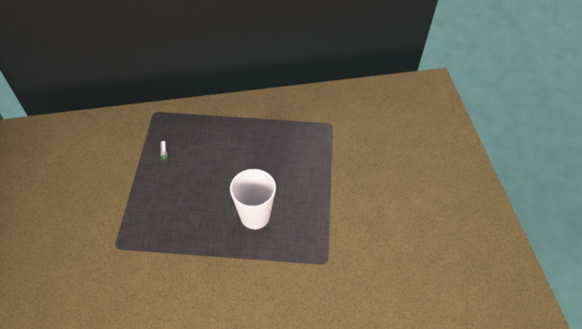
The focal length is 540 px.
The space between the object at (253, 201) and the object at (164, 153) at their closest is 8.1 inches.
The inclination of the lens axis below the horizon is 55 degrees.
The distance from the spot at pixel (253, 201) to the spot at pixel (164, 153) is 9.2 inches.
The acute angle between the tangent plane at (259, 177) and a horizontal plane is 83 degrees.
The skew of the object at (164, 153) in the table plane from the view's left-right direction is 79 degrees.
